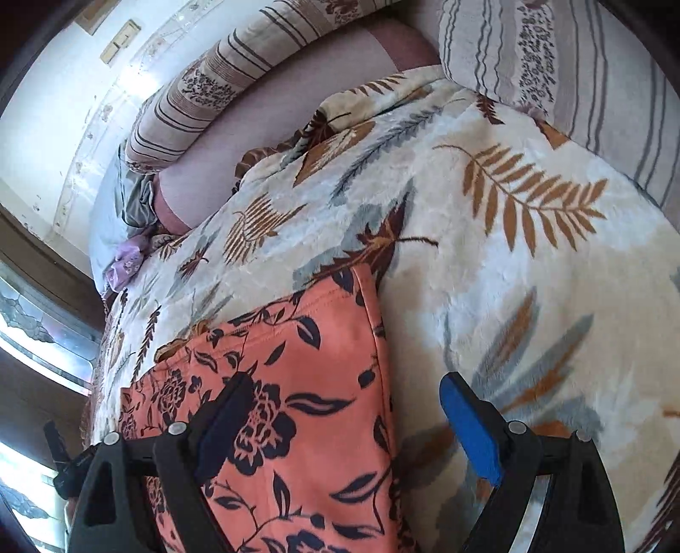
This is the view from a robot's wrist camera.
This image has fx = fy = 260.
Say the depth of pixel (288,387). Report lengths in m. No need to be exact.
The depth is 0.16 meters.
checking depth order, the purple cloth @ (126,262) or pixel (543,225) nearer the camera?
That's pixel (543,225).
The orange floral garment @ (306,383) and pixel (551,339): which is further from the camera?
It's the orange floral garment @ (306,383).
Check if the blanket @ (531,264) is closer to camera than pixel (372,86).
yes
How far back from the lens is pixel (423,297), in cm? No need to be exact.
Close to 17 centimeters.
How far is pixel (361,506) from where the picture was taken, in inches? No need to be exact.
4 inches, roughly.
